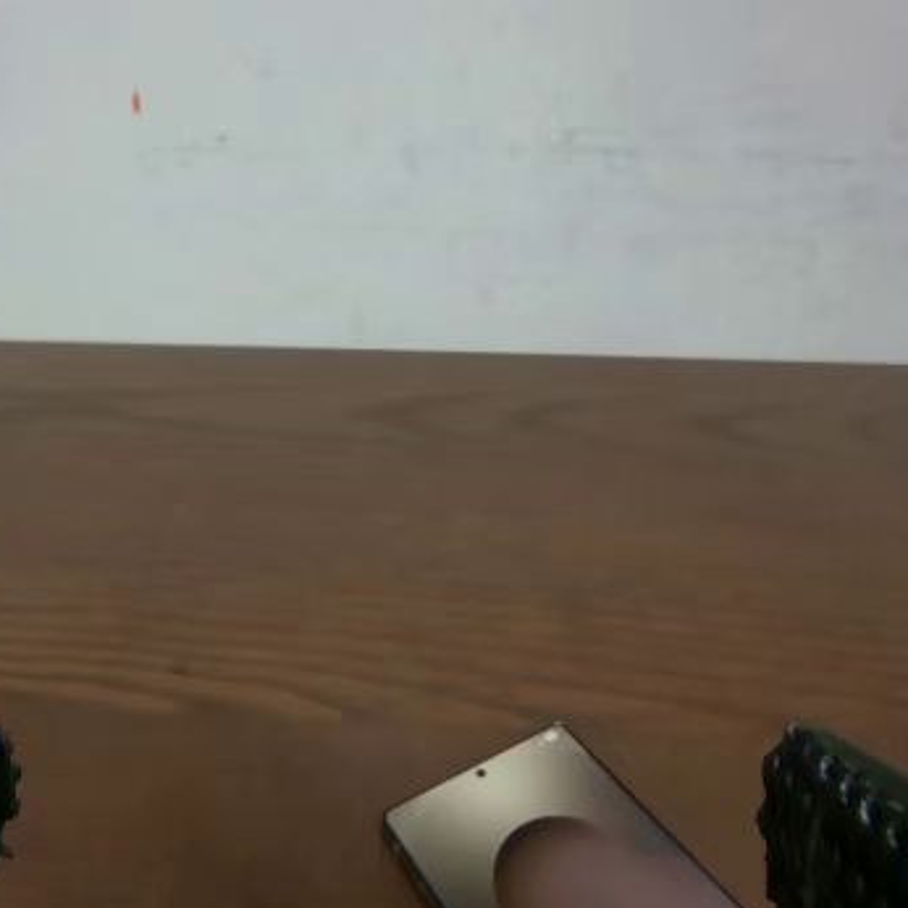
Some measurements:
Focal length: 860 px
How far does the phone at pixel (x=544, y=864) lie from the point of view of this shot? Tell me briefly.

25.8 cm from the camera.

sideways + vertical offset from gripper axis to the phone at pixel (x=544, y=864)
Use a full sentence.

It's 4.8 cm to the right and 14.8 cm down in the gripper's frame.

